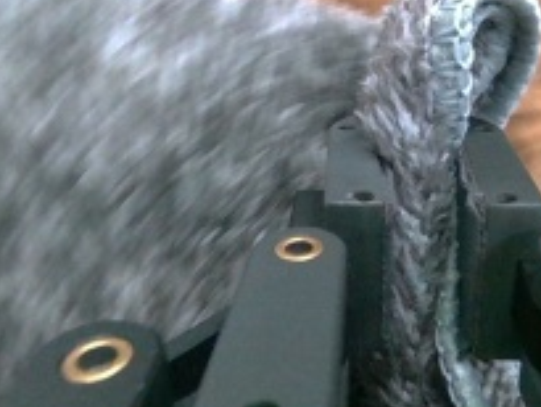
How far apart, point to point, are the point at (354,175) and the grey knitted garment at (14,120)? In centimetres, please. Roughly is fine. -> I get 8 centimetres.
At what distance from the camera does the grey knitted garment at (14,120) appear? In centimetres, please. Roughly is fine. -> 13 centimetres or so.
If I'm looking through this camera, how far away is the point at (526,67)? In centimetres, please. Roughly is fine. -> Looks like 12 centimetres.
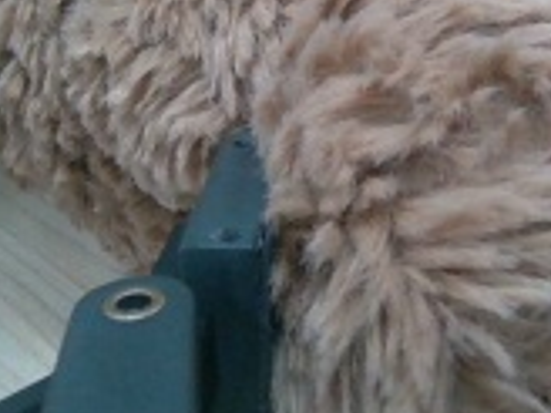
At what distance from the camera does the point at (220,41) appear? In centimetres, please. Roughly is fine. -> 9 centimetres or so.
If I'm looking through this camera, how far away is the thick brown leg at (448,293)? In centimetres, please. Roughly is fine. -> Looks like 7 centimetres.
